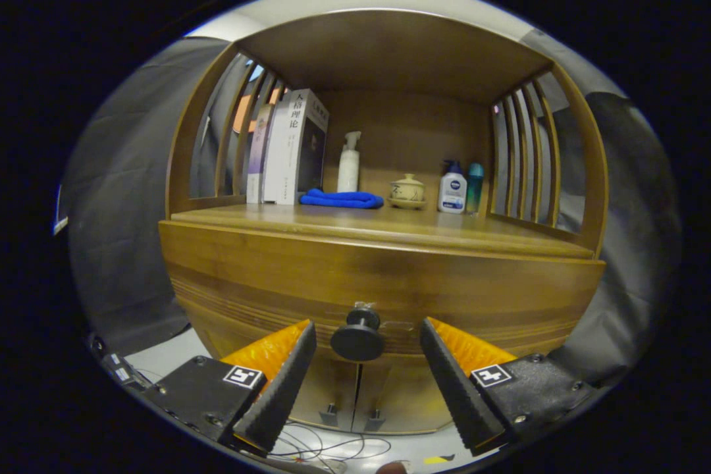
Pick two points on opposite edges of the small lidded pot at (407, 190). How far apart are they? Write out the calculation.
Actual span ≈ 6.9 cm
Opposite edges: (390, 189), (424, 193)
Apparent span = √((424 - 390)² + (193 - 189)²) = 34 px
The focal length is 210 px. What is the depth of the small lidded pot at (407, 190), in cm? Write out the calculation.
Distance = focal length · actual span / apparent span = 210 · 6.9 / 34 = 42.6 cm
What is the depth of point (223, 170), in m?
0.27
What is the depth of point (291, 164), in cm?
33.0
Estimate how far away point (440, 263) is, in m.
0.15
